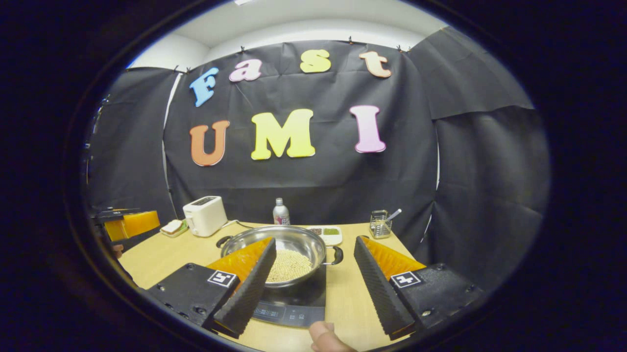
What distance is the point at (x=238, y=183) from the camera at? Roughly is fine. -> approx. 85 centimetres
In this picture, how far from the camera is the point at (x=284, y=72)? Roughly is fine. -> approx. 77 centimetres
So is the point at (x=380, y=270) further from the camera than 20 centimetres, would you say? (Y/N) -> N
Depth reading at the point at (x=425, y=108)? Roughly is fine. -> approx. 72 centimetres
From this vantage point, how far off is the point at (x=301, y=207)? Roughly is fine. -> approx. 86 centimetres
Depth of the point at (x=193, y=108) from the viewer? Roughly is fine. -> approx. 74 centimetres
Please give distance of the point at (x=301, y=207) from the point at (x=193, y=108). Roughly is fine. -> approx. 107 centimetres
